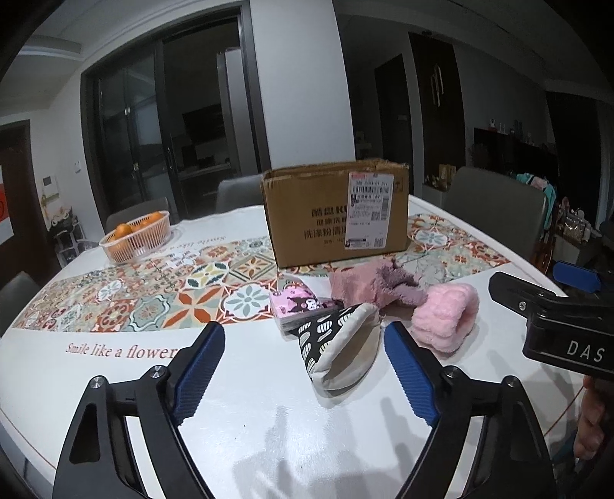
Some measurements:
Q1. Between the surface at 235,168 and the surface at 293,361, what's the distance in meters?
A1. 1.77

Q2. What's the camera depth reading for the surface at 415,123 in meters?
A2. 2.22

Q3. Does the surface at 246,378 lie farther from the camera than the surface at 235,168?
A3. no

